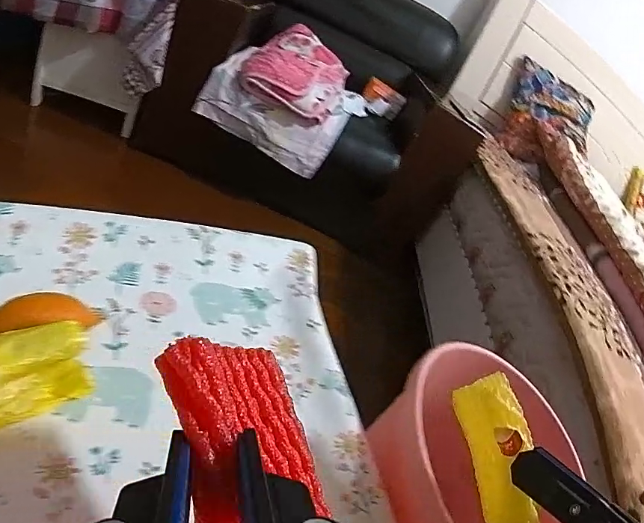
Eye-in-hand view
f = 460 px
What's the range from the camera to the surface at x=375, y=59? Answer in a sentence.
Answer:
I'd say 154.7 cm.
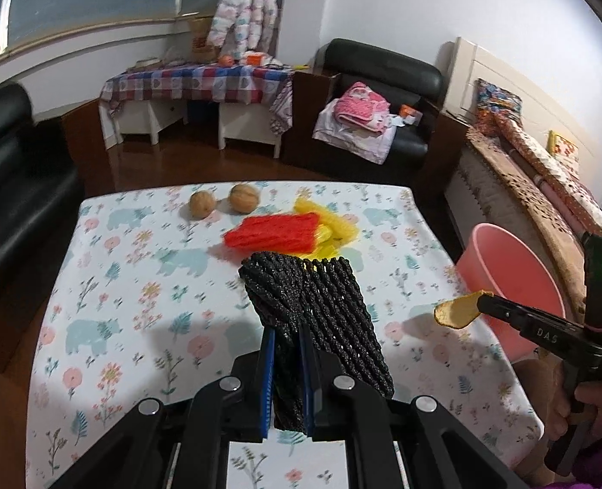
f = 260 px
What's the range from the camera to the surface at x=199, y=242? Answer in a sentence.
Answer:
I'd say 28.4 cm.
